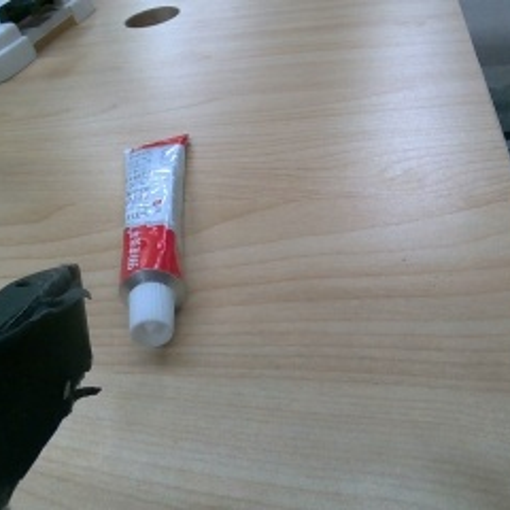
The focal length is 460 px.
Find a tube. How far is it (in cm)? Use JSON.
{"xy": [154, 290], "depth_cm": 14.8}
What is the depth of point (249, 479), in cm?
12.0
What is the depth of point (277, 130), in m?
0.24
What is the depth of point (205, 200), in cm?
20.7
